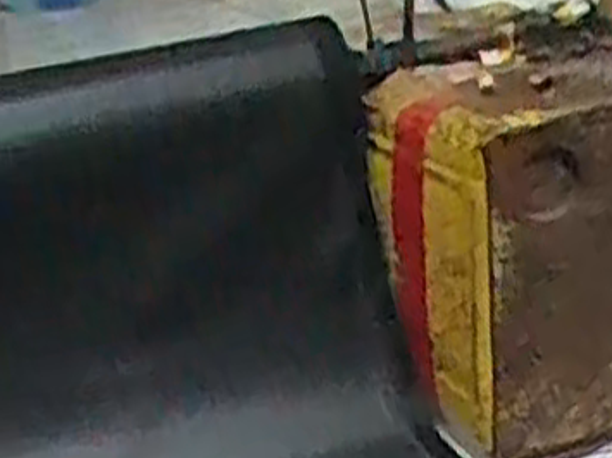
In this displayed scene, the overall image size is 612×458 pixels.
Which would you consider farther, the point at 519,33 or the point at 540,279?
the point at 519,33

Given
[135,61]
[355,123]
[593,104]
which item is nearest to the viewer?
[593,104]

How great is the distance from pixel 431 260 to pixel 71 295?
26.0 cm

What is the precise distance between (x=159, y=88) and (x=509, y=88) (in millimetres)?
231

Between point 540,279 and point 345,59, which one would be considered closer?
point 540,279

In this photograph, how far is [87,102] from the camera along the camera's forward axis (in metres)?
0.764

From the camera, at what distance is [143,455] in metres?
0.755

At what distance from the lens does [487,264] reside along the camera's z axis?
0.728m

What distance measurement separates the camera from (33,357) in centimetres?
89.4

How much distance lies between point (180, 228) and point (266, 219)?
8.4cm

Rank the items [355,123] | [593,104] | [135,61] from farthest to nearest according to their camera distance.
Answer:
1. [355,123]
2. [135,61]
3. [593,104]

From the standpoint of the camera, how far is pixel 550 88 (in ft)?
2.521

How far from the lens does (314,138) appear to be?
0.908 meters

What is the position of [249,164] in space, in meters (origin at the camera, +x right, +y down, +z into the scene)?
(-0.042, -0.047, 0.877)

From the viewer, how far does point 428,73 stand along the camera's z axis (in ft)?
2.823

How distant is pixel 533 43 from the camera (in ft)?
2.769

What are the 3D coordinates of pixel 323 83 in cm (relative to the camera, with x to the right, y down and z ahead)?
(1.3, -10.9, 90.2)

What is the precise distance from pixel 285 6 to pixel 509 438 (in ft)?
5.449

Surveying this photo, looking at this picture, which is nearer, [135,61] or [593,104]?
[593,104]

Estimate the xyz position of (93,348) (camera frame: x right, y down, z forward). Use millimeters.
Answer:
(-158, 89, 890)

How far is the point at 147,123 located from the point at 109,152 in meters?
0.036

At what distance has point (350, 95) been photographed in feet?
3.031

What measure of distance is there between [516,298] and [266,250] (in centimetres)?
24.3
